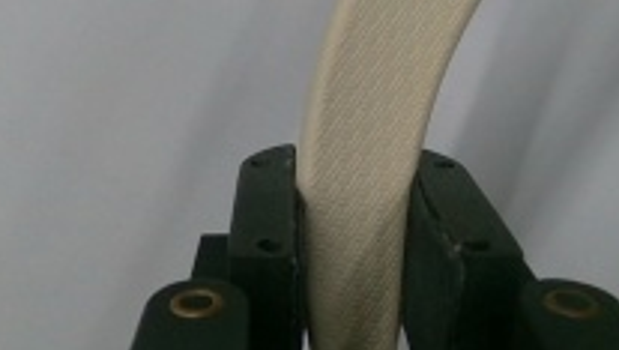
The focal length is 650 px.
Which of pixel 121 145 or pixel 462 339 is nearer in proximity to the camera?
pixel 462 339

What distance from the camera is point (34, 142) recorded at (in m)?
0.177

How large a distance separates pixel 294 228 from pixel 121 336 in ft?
0.293

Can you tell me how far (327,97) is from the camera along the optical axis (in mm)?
87

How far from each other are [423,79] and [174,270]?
9.1cm

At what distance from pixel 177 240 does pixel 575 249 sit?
9.0 centimetres

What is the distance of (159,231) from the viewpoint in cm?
16.0

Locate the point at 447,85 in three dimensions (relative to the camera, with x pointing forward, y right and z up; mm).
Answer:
(156, 33, 21)

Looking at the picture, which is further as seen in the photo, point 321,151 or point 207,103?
point 207,103

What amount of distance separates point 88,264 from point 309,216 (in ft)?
0.300

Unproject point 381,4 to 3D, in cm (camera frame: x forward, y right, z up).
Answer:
(8.4, 0.9, 2.2)

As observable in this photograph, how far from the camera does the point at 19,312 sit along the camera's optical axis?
0.161m

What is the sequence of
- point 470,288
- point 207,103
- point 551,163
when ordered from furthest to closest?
point 207,103, point 551,163, point 470,288

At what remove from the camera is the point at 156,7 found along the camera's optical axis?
0.597ft

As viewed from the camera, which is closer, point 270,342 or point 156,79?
point 270,342

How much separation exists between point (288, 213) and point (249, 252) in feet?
0.034

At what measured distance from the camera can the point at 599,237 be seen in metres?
0.139

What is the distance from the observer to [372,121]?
3.47 inches

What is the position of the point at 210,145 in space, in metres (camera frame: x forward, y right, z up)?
(0.164, -0.025, 0.008)

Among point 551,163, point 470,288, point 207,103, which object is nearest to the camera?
point 470,288

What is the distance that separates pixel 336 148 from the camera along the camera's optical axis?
0.291ft

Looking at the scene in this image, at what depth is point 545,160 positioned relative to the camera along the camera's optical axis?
14.6cm
